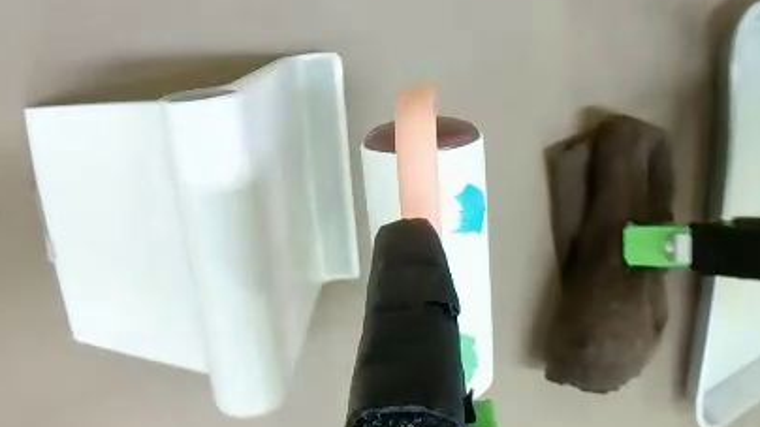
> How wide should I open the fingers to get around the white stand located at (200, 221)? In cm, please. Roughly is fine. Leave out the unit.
14
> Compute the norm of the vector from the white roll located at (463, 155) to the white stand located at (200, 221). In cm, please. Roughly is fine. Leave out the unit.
8
